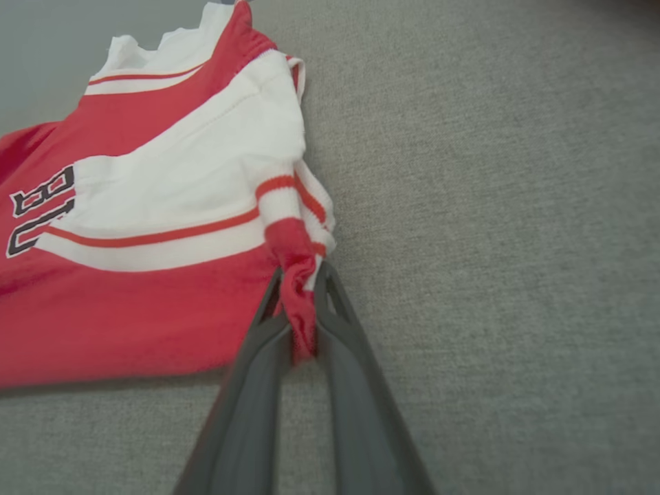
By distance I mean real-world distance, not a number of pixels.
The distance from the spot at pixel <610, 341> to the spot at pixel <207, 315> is 12.4 cm.
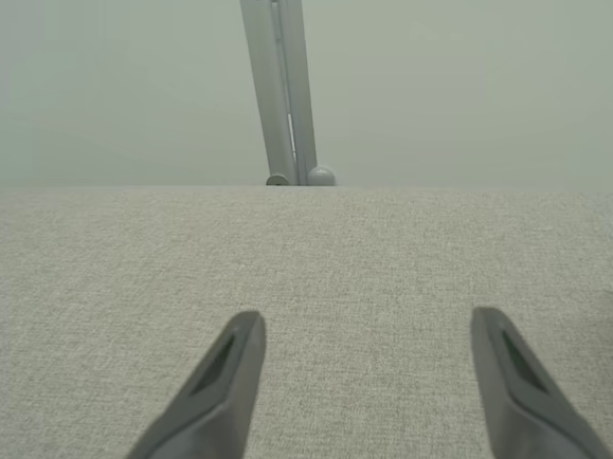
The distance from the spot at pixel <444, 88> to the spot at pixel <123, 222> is 46.8 cm.
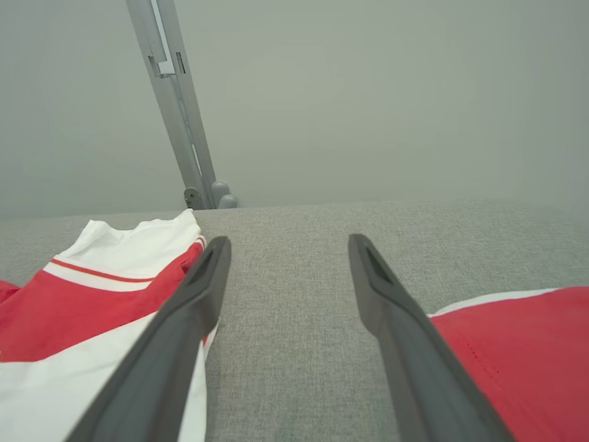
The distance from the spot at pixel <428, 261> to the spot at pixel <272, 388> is 16.3 cm.
